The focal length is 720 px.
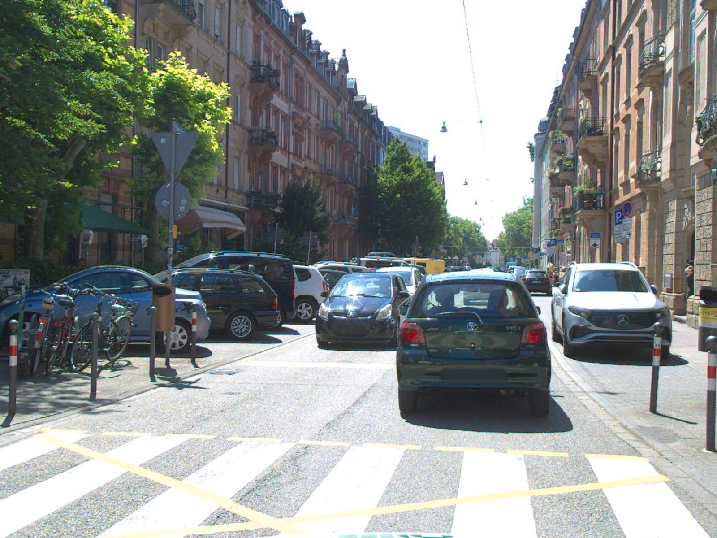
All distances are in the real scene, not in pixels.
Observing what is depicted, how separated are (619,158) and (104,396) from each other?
100ft

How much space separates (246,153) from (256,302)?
27.5 m

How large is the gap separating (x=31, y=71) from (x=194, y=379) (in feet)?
16.6

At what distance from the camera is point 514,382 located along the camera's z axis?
282 inches

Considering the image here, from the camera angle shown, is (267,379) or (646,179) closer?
(267,379)

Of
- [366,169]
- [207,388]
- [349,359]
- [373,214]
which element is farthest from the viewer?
[366,169]

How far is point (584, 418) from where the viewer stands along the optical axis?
7.56m

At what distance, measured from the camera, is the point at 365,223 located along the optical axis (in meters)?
78.6

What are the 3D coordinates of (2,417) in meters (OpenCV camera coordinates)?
(-3.64, 1.45, 7.40)

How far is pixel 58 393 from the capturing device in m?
8.79

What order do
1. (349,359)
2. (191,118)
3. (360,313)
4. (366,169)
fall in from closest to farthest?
(349,359) < (360,313) < (191,118) < (366,169)

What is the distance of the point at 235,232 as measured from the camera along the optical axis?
39670 millimetres

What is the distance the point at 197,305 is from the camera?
522 inches

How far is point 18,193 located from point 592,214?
28852mm

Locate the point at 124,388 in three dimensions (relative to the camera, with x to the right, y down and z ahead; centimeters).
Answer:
(-300, 146, 927)

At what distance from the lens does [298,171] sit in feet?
171

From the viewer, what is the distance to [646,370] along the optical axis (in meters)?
11.2

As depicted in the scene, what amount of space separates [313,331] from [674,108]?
13.1 m

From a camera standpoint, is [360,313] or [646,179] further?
[646,179]

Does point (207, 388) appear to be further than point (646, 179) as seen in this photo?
No

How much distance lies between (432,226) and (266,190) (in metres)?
29.8

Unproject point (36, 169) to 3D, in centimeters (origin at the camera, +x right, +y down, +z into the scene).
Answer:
(-616, -180, 1379)

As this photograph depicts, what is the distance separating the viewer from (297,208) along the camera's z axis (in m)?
44.9
